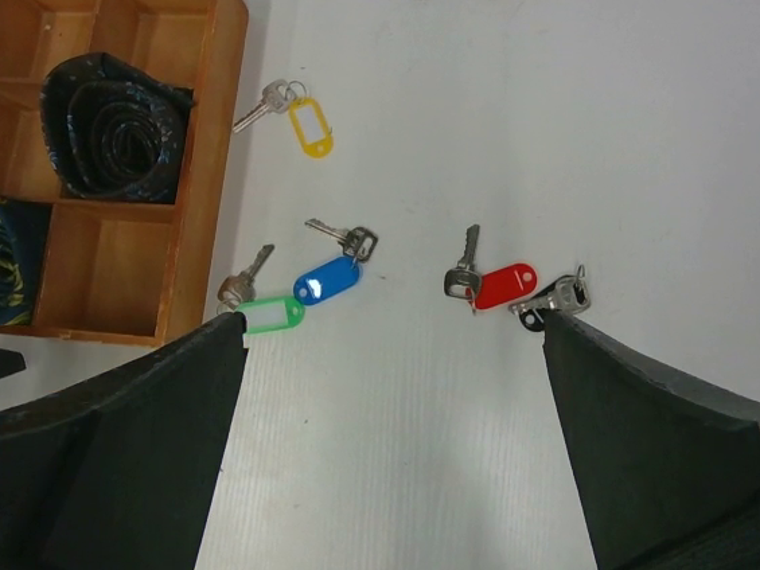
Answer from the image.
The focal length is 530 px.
Q1. I'm trying to figure out which is closer to the gripper's fingertips, the yellow tag near <307, 116> or the green tag near <280, 313>. Which is it?
A1. green tag

Q2. Would the red-tagged key need to move right to be level horizontally with the gripper, the gripper staying put? (Y/N)
A2. N

Q3. Should the robot shift its gripper right or left to close the space between the gripper and the blue tag near <339, 274>?
A3. left

Q4. As seen in the frame, should the yellow tag near <307, 116> be carried up or down to reach the blue tag near <339, 274>?
A4. down

